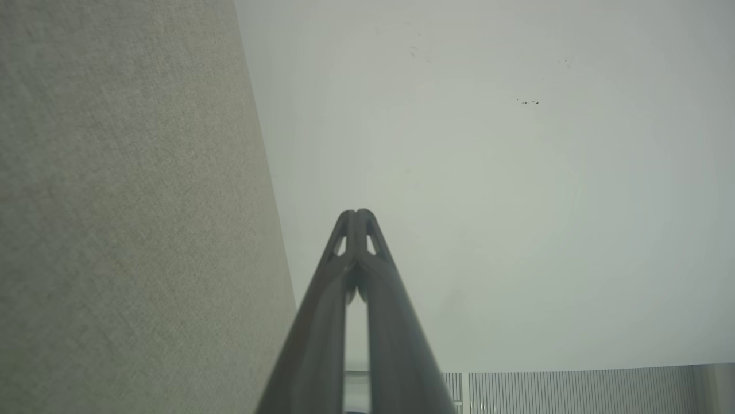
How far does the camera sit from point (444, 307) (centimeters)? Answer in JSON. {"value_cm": 77.0}
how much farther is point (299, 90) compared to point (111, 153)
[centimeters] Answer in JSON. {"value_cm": 42.0}
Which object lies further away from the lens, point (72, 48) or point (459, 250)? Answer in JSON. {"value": "point (459, 250)"}
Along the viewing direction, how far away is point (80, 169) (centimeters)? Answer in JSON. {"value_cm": 13.1}
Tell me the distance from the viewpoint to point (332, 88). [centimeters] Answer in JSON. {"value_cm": 55.9}
